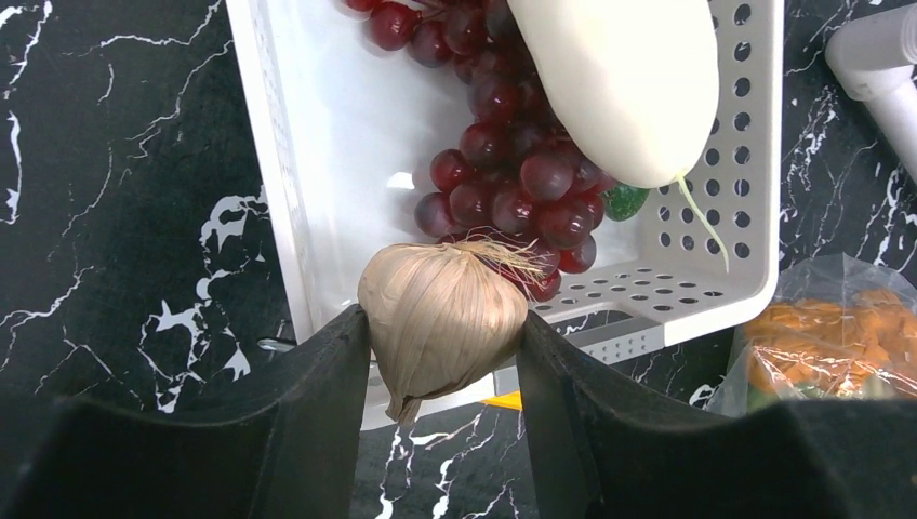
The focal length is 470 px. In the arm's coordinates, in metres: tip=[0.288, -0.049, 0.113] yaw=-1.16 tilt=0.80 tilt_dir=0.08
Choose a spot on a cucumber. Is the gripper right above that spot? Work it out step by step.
Cucumber: pixel (625, 199)
Spot straight below the gripper: (442, 319)
Error right in the picture ≈ 0.116 m
Error up in the picture ≈ 0.039 m
Picture right, in the arm's axes = (cos(yaw), sin(yaw)) = (cos(-1.16), sin(-1.16)) = (0.399, -0.917)
Picture up, in the arm's axes = (-sin(yaw), cos(yaw)) = (0.917, 0.399)
Move = error right × picture right + error up × picture up = 0.116 × (0.399, -0.917) + 0.039 × (0.917, 0.399) = (0.082, -0.091) m
Target = tip + move = (0.288, -0.049) + (0.082, -0.091) = (0.370, -0.140) m
Distance to move = √(0.082² + (-0.091)²) = 0.122 m
Lined up (within 0.02 m)? 0.122 ≥ 0.02, so no
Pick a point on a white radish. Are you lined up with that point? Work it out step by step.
White radish: pixel (625, 56)
Spot straight below the gripper: (442, 319)
Error right in the picture ≈ 0.049 m
Error up in the picture ≈ 0.079 m
Picture right, in the arm's axes = (cos(yaw), sin(yaw)) = (cos(-1.16), sin(-1.16)) = (0.399, -0.917)
Picture up, in the arm's axes = (-sin(yaw), cos(yaw)) = (0.917, 0.399)
Move = error right × picture right + error up × picture up = 0.049 × (0.399, -0.917) + 0.079 × (0.917, 0.399) = (0.092, -0.013) m
Target = tip + move = (0.288, -0.049) + (0.092, -0.013) = (0.380, -0.062) m
Distance to move = √(0.092² + (-0.013)²) = 0.093 m
Lined up (within 0.02 m)? 0.093 ≥ 0.02, so no
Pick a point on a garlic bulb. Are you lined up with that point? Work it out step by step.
Garlic bulb: pixel (447, 313)
Spot straight below the gripper: (442, 319)
Error right in the picture ≈ -0.009 m
Error up in the picture ≈ 0.010 m
Picture right, in the arm's axes = (cos(yaw), sin(yaw)) = (cos(-1.16), sin(-1.16)) = (0.399, -0.917)
Picture up, in the arm's axes = (-sin(yaw), cos(yaw)) = (0.917, 0.399)
Move = error right × picture right + error up × picture up = -0.009 × (0.399, -0.917) + 0.010 × (0.917, 0.399) = (0.006, 0.012) m
Target = tip + move = (0.288, -0.049) + (0.006, 0.012) = (0.294, -0.037) m
Distance to move = √(0.006² + 0.012²) = 0.013 m
Lined up (within 0.02 m)? 0.013 < 0.02, so yes
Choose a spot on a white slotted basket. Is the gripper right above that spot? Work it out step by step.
White slotted basket: pixel (355, 112)
Spot straight below the gripper: (442, 319)
Error right in the picture ≈ -0.014 m
Error up in the picture ≈ 0.078 m
Picture right, in the arm's axes = (cos(yaw), sin(yaw)) = (cos(-1.16), sin(-1.16)) = (0.399, -0.917)
Picture up, in the arm's axes = (-sin(yaw), cos(yaw)) = (0.917, 0.399)
Move = error right × picture right + error up × picture up = -0.014 × (0.399, -0.917) + 0.078 × (0.917, 0.399) = (0.066, 0.044) m
Target = tip + move = (0.288, -0.049) + (0.066, 0.044) = (0.354, -0.005) m
Distance to move = √(0.066² + 0.044²) = 0.079 m
Lined up (within 0.02 m)? 0.079 ≥ 0.02, so no
